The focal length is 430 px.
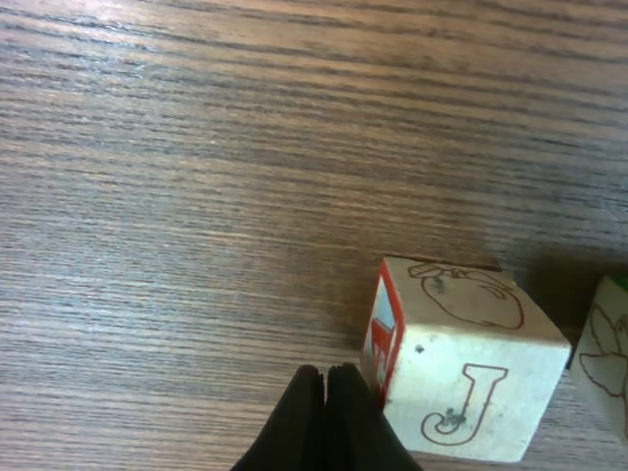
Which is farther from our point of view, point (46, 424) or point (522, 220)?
point (46, 424)

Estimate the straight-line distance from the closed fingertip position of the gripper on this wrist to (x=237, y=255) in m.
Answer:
0.036

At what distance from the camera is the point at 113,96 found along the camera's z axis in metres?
0.089

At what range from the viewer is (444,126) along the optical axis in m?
0.089

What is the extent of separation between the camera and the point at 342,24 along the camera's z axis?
8.3 cm

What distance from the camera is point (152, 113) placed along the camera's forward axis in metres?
0.090

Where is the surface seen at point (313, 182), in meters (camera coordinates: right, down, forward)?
(0.000, -0.012, 0.094)

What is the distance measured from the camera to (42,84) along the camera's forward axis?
0.292 feet

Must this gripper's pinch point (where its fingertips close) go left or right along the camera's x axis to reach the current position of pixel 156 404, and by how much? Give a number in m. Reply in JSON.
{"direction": "left", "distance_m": 0.046}

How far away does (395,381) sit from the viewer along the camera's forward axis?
0.256ft

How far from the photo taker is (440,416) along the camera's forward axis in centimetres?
8.1

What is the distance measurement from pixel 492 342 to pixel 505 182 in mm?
37

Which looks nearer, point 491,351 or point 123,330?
point 491,351

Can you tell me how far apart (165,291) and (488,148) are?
8.2 cm

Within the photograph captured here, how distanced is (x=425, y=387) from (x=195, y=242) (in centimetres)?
5.9

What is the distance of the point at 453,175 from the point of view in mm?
92

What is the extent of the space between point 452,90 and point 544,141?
0.077ft

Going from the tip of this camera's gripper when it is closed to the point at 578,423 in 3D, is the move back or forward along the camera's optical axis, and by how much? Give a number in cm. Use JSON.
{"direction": "forward", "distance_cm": 2.1}

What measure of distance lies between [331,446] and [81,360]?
75 millimetres

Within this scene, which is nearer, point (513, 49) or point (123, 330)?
point (513, 49)

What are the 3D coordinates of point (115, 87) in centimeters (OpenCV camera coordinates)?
(-4.1, -3.0, 8.9)

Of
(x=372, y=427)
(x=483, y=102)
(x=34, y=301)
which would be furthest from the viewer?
(x=34, y=301)

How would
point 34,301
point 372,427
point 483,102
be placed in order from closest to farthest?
point 372,427, point 483,102, point 34,301

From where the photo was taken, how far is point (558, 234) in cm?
9.6

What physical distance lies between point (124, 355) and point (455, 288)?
0.278ft

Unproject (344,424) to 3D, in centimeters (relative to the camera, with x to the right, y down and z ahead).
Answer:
(0.5, 3.0, 6.7)

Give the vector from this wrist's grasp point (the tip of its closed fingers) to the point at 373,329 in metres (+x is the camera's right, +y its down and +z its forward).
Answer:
(0.010, -0.013, 0.002)
